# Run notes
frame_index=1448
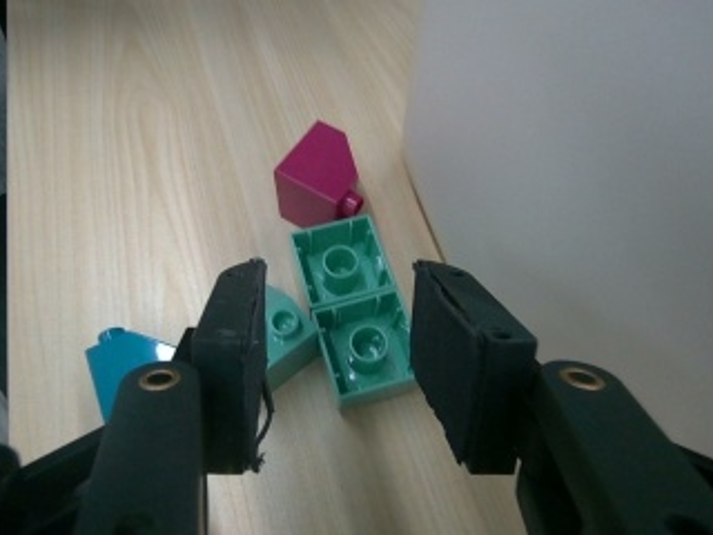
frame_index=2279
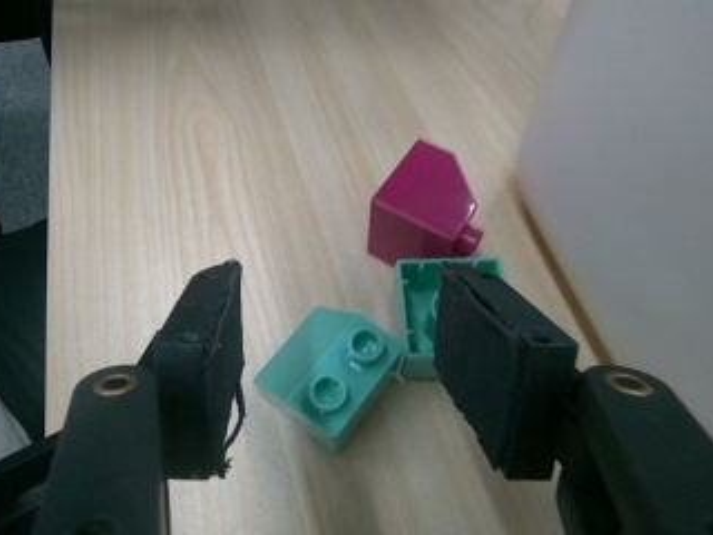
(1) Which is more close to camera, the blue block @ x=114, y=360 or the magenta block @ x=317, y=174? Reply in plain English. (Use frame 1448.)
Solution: That's the blue block.
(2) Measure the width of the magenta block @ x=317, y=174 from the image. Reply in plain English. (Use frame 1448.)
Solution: Around 31 millimetres across.
